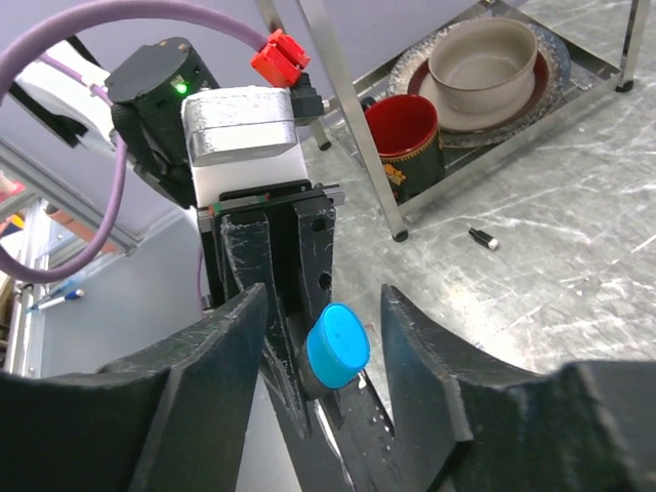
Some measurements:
Operator: What is the current distance between the fingertips and the blue cap at 338,342? A rough figure will do.
Robot: Roughly 2 centimeters
